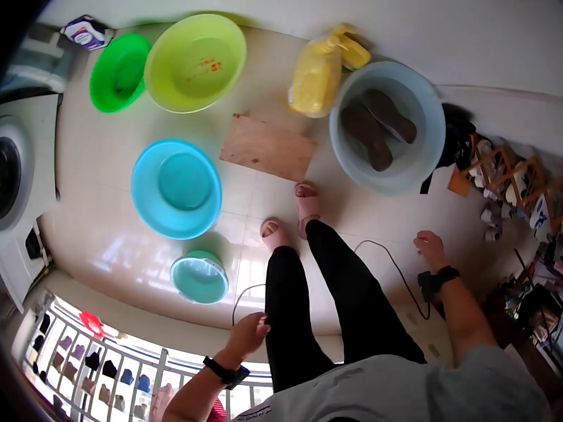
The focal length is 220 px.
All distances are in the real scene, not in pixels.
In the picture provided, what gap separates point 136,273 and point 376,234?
5.462 feet

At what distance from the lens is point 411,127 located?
26.87 inches

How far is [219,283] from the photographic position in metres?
0.874

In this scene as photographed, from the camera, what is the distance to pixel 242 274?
1.828m

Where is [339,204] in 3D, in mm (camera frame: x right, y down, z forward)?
(243, -27, 891)

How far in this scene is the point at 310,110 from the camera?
0.501 meters

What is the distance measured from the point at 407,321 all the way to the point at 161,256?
189.6cm

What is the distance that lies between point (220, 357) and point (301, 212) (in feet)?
2.010

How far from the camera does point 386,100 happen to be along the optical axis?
0.647 m

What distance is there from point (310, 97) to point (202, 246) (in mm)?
802

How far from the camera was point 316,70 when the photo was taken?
451 mm

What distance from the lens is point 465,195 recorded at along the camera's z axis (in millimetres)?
912

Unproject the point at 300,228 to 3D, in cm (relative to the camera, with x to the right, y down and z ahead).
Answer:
(7.7, 7.1, 86.8)

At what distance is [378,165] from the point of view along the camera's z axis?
28.69 inches

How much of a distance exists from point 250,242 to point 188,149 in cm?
46.9

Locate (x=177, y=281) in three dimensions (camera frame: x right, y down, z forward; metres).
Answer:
(-0.469, 0.308, 0.848)

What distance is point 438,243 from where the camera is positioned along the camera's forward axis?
0.440m

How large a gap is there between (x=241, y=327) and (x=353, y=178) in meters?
0.579
